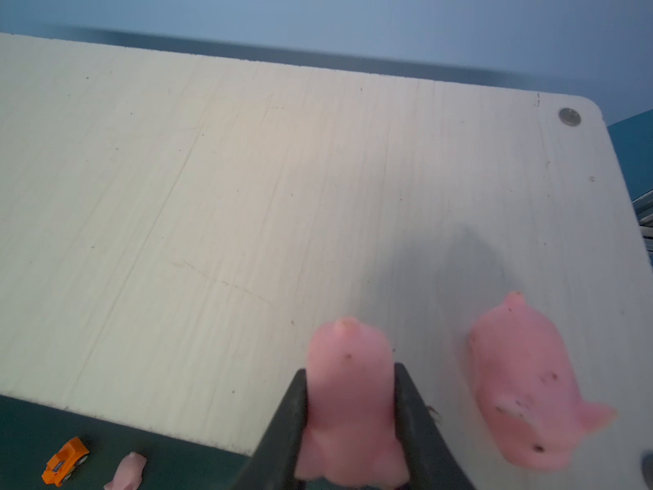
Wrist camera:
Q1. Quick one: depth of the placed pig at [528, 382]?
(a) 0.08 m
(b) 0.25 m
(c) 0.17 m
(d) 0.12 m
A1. a

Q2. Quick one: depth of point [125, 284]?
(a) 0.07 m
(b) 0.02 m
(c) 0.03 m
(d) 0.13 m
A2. d

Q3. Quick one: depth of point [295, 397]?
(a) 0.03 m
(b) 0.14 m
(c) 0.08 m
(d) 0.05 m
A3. c

